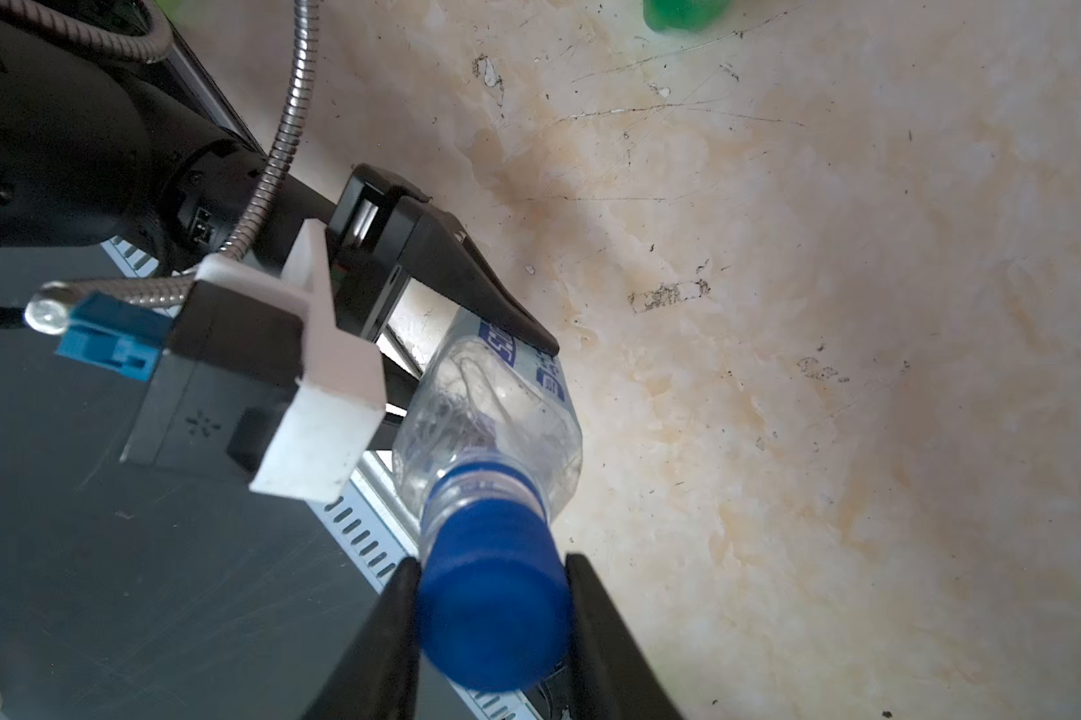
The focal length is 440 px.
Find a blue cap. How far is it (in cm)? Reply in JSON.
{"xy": [492, 596], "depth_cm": 7.5}
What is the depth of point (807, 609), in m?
0.357
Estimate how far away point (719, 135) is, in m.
0.304
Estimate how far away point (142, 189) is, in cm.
16.2
